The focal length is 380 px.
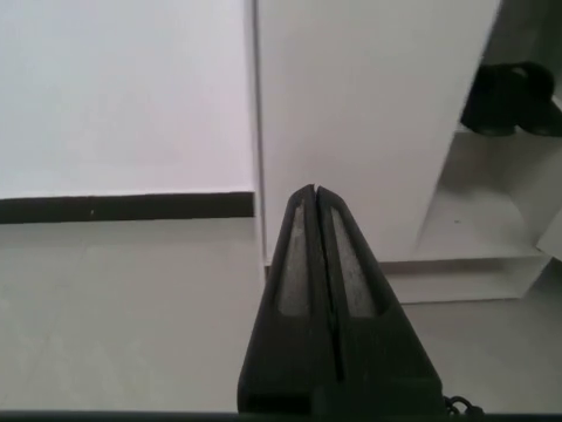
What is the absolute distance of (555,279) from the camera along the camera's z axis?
0.726m

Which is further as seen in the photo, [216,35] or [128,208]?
[128,208]

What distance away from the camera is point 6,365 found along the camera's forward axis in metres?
0.584

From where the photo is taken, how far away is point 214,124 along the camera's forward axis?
68.6 cm

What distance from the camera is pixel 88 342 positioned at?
2.003 ft

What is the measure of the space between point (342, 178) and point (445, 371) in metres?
0.366

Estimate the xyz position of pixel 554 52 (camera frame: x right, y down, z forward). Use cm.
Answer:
(40.7, -23.7, 56.5)

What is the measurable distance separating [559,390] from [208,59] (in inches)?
29.84

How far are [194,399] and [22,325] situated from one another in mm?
325

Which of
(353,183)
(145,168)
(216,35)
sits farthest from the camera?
(145,168)

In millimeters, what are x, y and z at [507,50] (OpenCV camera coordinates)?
(371, -262, 624)

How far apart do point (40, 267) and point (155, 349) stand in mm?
295

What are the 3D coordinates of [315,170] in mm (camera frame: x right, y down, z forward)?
(41, -49, 466)

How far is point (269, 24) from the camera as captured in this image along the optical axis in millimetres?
353

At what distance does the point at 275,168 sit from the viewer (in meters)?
0.458

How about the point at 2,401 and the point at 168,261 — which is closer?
the point at 2,401

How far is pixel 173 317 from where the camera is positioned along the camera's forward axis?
64.8cm

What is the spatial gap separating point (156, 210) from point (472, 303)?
63.6cm

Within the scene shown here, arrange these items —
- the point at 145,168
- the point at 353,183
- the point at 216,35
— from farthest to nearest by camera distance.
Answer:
1. the point at 145,168
2. the point at 216,35
3. the point at 353,183

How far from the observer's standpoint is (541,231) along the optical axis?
0.591 m

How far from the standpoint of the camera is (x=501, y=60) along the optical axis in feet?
2.082

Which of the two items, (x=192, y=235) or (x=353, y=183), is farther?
(x=192, y=235)

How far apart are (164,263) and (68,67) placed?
14.49 inches
